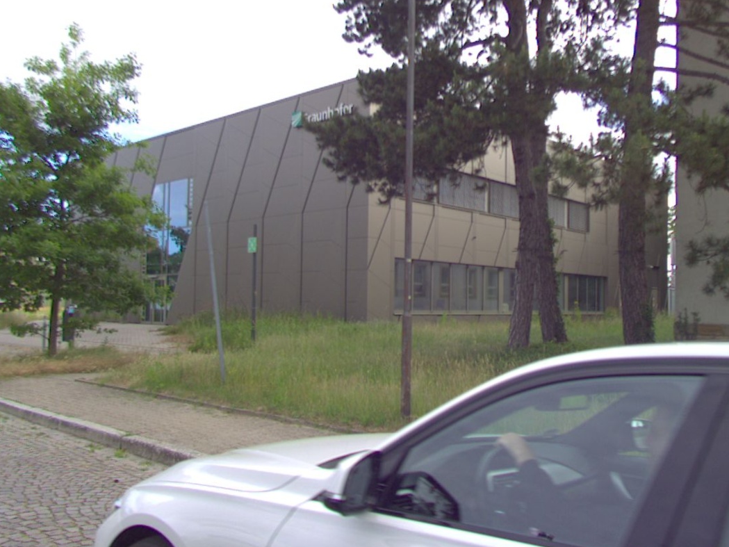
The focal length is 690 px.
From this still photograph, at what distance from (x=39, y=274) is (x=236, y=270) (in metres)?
18.0

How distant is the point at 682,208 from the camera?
1798cm

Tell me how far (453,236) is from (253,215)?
9057mm

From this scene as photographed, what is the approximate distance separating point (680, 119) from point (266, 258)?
2345 cm

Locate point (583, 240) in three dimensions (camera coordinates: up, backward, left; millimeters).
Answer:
(1815, -38720, -12521)

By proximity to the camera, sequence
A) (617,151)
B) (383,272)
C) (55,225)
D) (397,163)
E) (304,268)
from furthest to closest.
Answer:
(304,268)
(383,272)
(55,225)
(397,163)
(617,151)

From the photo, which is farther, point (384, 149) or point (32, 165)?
point (32, 165)

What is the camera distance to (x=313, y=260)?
1127 inches

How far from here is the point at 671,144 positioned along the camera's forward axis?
393 inches

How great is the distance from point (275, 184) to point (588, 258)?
19043 millimetres

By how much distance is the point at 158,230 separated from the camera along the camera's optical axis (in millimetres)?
16193

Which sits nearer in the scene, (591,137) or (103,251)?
(591,137)

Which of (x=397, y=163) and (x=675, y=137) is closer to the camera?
(x=675, y=137)

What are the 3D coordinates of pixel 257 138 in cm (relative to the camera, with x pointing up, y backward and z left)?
(593, -3188, 475)

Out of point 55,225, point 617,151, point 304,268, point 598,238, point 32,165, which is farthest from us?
point 598,238

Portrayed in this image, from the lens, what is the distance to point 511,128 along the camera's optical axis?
10.2m

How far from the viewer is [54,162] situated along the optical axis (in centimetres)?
1733

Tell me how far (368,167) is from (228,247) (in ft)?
70.2

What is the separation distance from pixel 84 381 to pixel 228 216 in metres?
21.1

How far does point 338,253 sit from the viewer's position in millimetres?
27650

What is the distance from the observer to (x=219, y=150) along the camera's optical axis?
34187 millimetres

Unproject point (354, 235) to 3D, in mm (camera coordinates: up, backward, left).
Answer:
(1408, -27051, 342)

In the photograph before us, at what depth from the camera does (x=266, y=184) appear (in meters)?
31.2
